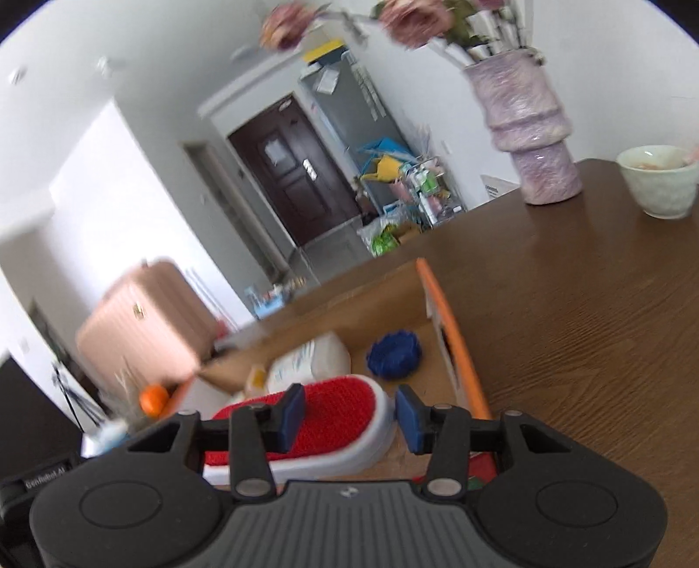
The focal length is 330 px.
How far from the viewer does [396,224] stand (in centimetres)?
253.1

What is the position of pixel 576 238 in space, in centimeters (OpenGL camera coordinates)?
(26.8, 9.2, -31.2)

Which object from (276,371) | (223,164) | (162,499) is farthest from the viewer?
(223,164)

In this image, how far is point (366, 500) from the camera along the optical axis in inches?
2.08

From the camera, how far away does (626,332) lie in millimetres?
185

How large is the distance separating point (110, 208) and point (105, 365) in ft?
8.96

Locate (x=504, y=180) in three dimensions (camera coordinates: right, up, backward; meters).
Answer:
(0.589, 0.519, -1.080)

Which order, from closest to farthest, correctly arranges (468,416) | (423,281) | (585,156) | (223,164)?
(468,416) → (423,281) → (585,156) → (223,164)

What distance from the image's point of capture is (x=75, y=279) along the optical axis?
8.651ft

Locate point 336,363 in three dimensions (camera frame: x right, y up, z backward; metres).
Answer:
(-0.015, -0.047, -0.311)

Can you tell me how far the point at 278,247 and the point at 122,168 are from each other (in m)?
2.39

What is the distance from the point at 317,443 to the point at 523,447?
0.266ft

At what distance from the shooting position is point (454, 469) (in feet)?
0.20

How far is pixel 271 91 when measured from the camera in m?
3.71

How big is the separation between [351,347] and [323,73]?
9.590 feet

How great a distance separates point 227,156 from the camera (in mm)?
4017

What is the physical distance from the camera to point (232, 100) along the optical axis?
371.2 centimetres

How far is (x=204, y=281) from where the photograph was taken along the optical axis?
8.975 feet

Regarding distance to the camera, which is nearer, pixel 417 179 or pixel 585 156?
pixel 585 156

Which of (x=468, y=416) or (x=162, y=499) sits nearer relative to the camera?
(x=162, y=499)

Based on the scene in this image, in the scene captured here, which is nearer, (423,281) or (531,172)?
(423,281)

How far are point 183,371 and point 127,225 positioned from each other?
2.72 m

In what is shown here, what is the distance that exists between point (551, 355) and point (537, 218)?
0.27 meters
